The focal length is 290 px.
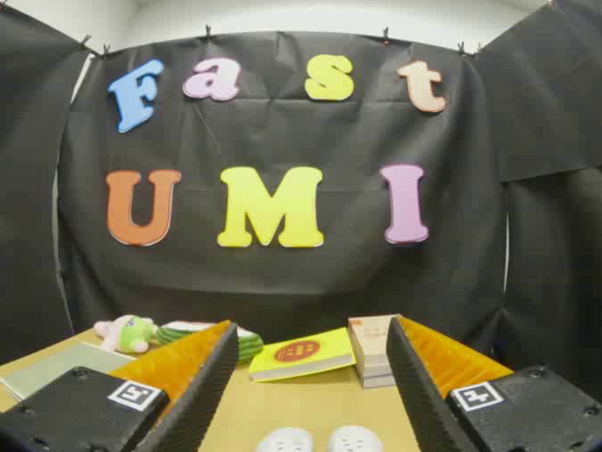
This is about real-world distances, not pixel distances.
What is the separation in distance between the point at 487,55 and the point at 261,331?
4.890ft

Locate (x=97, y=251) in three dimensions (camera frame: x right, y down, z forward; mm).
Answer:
(-767, 122, 879)

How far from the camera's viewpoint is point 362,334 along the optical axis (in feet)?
2.316

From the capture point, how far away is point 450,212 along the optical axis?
0.886 meters

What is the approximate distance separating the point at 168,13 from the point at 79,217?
48.61 inches

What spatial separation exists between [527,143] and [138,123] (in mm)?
1388

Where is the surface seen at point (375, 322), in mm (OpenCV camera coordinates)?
(216, 332, 793)

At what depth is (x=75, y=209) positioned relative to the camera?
2.797 feet

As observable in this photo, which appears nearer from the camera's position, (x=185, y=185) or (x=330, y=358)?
(x=330, y=358)

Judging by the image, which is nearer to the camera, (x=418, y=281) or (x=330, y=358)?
(x=330, y=358)

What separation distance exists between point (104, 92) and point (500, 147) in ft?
5.337

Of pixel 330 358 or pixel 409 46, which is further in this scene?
pixel 409 46

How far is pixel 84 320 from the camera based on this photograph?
866 mm

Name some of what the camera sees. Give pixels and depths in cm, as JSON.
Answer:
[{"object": "wooden counter", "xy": [307, 411], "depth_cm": 49.6}]

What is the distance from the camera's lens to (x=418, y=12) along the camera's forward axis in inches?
35.62

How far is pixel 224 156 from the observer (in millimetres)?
914

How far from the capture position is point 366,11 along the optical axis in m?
0.919

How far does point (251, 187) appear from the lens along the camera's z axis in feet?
3.023
